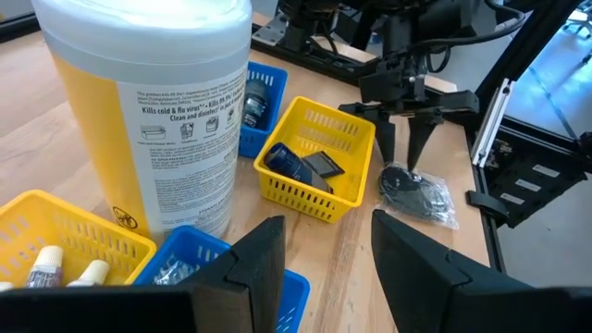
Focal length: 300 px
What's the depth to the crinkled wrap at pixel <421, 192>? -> 39.6 cm.
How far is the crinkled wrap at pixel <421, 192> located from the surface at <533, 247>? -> 149.4 cm.
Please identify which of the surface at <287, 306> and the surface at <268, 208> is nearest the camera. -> The surface at <287, 306>.
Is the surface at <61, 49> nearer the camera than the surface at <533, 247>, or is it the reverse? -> The surface at <61, 49>.
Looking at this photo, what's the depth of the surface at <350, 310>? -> 27.7 cm.
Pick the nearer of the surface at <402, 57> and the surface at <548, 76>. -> The surface at <402, 57>.
